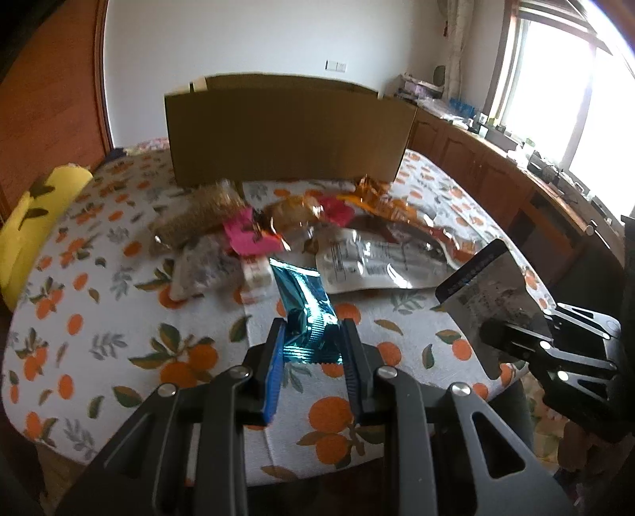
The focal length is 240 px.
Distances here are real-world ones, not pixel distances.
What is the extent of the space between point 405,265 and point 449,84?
2.13 meters

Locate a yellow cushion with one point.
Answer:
[32,226]

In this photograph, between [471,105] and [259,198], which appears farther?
[471,105]

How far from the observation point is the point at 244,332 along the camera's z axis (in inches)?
6.02

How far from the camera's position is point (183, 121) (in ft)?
0.61

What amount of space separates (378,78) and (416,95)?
0.38 metres

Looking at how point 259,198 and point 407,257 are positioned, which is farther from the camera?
point 259,198

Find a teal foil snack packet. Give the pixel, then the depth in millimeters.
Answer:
(304, 302), 114 millimeters

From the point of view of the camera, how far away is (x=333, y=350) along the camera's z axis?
0.354ft

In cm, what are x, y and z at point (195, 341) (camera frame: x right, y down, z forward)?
(-8.0, 5.2, 14.2)

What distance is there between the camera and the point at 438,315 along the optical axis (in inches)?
6.68

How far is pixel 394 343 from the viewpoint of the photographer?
0.491ft

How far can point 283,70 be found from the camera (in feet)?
4.73

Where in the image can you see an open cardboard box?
(286,131)

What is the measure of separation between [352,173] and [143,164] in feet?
1.01

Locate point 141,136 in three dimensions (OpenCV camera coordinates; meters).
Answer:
(-1.451, -1.054, 1.438)

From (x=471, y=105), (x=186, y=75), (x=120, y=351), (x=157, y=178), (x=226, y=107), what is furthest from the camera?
(x=471, y=105)

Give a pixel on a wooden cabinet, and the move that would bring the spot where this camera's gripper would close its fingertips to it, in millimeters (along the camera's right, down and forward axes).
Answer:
(516, 175), offset (1069, -503, 772)

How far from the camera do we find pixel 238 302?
0.17 metres

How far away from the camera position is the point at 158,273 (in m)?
0.17

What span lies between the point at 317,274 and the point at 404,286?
0.08 meters
